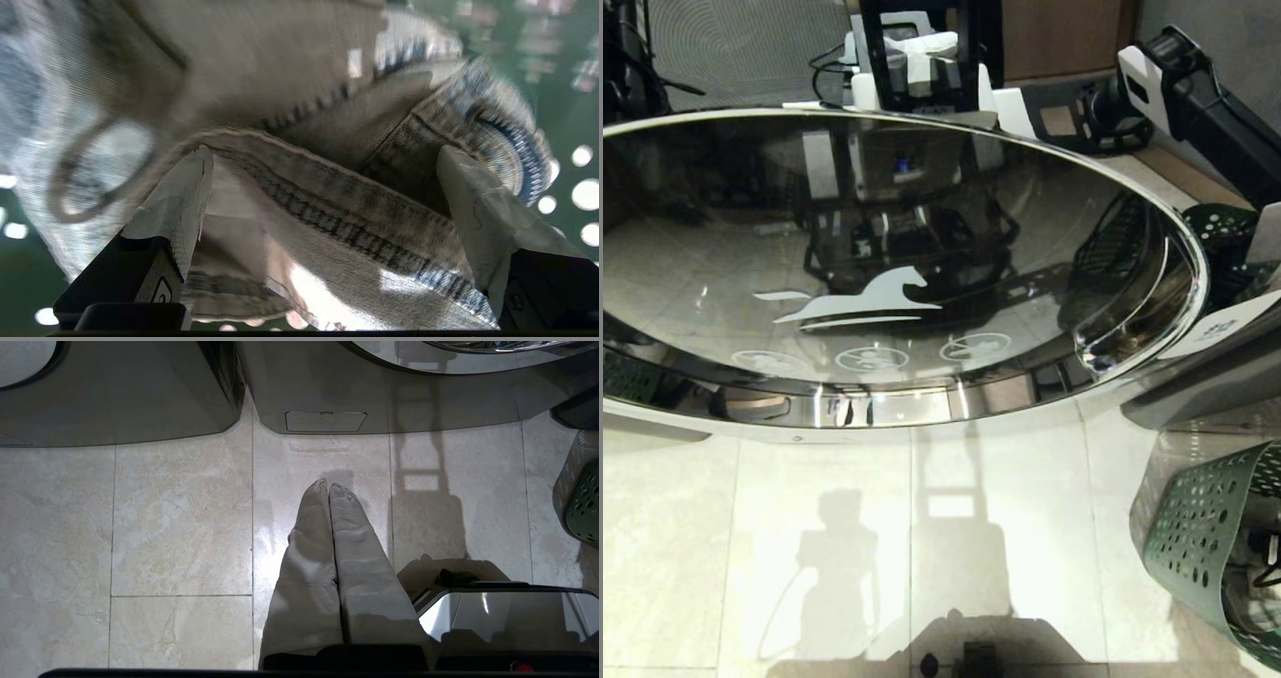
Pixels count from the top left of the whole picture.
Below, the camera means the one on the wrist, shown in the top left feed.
From the viewpoint of this photo, the surface at (194,118) is 5.2 inches away.
